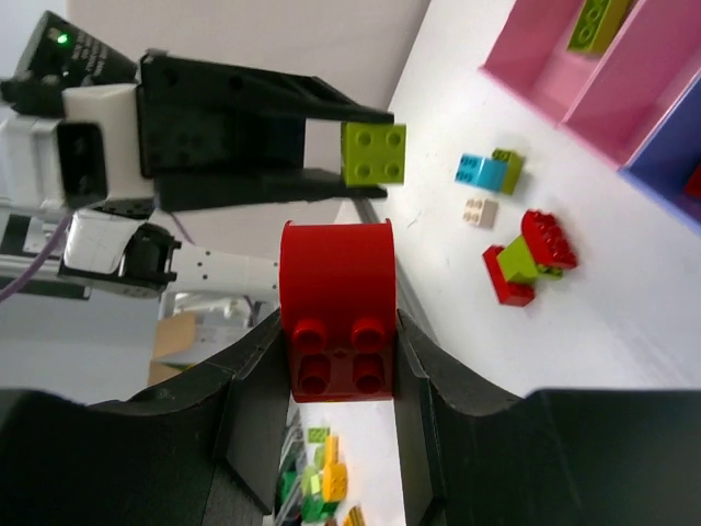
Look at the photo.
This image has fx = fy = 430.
The unfilled pink bin at column 609, row 99 is the destination. Which way should the red lego at column 336, row 267 be pushed: left or right?
Options: left | right
Answer:
right
Down or up: in the picture, where is the unfilled pink bin at column 609, row 99 compared with the red lego at column 336, row 267?
Options: up | down
Answer:
up
Given a maximum jaw aperture of 7 cm, is the red lego at column 336, row 267 narrow enough to be grasped between the jaws?
Options: No | Yes
Answer:
Yes
If the robot picked up the red lego at column 336, row 267 and carried it to the unfilled pink bin at column 609, row 99, would that object end up farther from the camera or closer to it than where it started?
Options: closer | farther
Answer:
farther
